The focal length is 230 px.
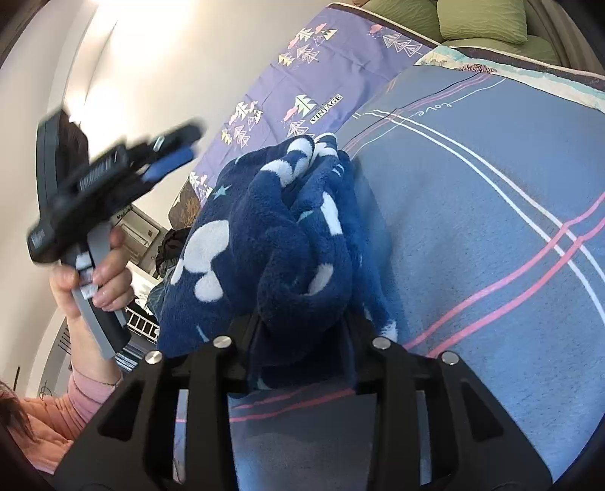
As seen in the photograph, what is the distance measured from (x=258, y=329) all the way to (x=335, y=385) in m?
0.075

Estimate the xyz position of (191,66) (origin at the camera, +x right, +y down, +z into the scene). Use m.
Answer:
(-0.723, -1.137, 1.072)

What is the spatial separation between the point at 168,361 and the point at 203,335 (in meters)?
0.056

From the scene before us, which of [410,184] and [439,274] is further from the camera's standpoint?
[410,184]

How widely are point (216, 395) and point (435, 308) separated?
114mm

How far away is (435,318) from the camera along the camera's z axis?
0.352ft

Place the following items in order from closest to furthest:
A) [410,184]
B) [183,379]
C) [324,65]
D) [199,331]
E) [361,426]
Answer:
[183,379] < [361,426] < [199,331] < [410,184] < [324,65]

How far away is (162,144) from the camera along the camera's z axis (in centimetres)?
14.3

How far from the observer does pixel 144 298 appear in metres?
2.837

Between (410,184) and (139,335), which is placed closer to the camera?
(410,184)

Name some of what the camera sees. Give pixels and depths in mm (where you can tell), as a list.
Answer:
- bedspread [492, 226]: 113 mm
- fleece garment [272, 234]

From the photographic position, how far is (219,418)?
45 millimetres

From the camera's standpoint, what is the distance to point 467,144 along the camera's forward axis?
0.176 metres

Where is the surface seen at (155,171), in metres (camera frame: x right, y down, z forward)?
(-0.110, -0.052, 0.144)

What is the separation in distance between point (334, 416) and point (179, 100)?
69.58 inches

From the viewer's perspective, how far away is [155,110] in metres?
1.256

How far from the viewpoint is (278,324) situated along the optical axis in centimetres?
9.5

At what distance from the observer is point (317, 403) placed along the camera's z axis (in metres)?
0.122
